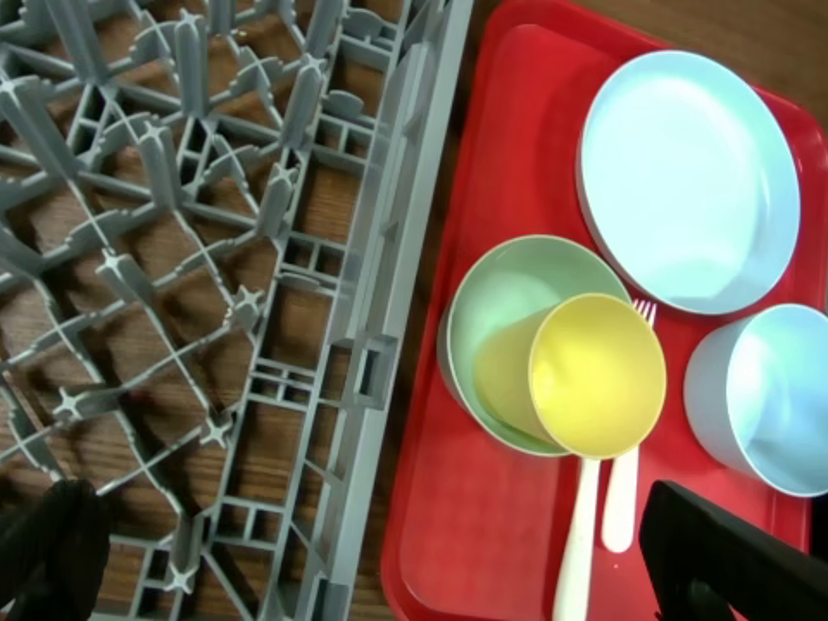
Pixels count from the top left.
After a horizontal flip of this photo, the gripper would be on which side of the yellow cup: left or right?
Right
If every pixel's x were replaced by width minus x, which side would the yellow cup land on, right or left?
Left
